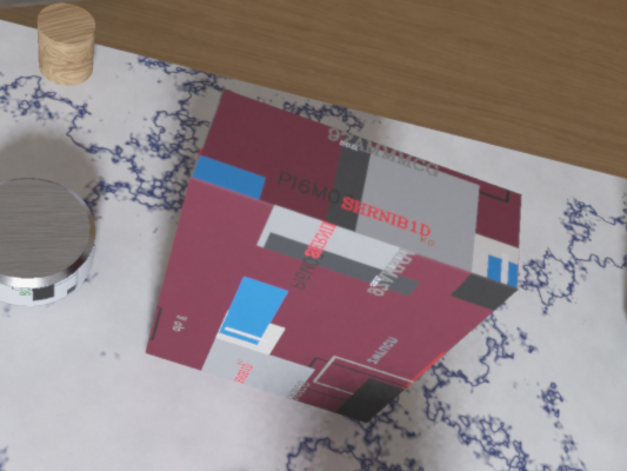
Q: What's the camera depth reading for the box seen at (327, 260) (centimeters)?
A: 35.8 centimeters
Q: which one is more distant the can seen at (27, 241) or the spot at pixel (604, 73)
A: The spot at pixel (604, 73)
Q: Does the cylinder seen at (66, 44) appear closer to the camera than the spot at pixel (327, 372) in this picture?
A: No
Q: how far is it the cylinder seen at (66, 44) to the can seen at (27, 241)
Use centimeters.
A: 16.9 centimeters
Q: the depth at the spot at pixel (102, 218) (centimeters)?
A: 53.4 centimeters
Q: Which object lies further away from the lens, the spot at pixel (439, 153) or the spot at pixel (188, 45)?
A: The spot at pixel (188, 45)
Q: From the camera, how far is the spot at pixel (322, 120) (centimeters)?
A: 64.9 centimeters
